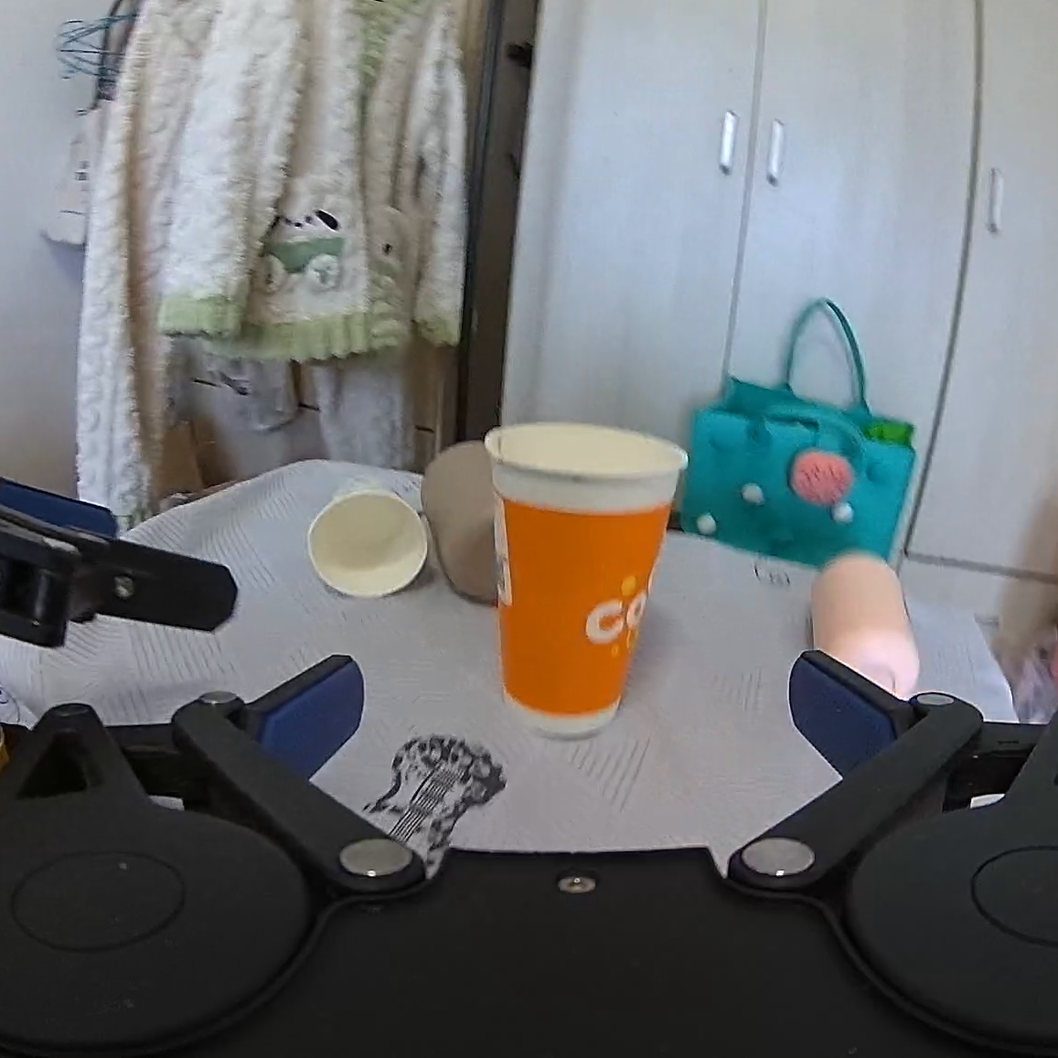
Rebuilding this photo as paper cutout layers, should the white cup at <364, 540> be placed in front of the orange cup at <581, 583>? No.
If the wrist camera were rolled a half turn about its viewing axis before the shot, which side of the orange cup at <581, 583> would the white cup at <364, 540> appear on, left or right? Right.
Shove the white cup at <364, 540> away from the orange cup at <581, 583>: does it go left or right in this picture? Left.
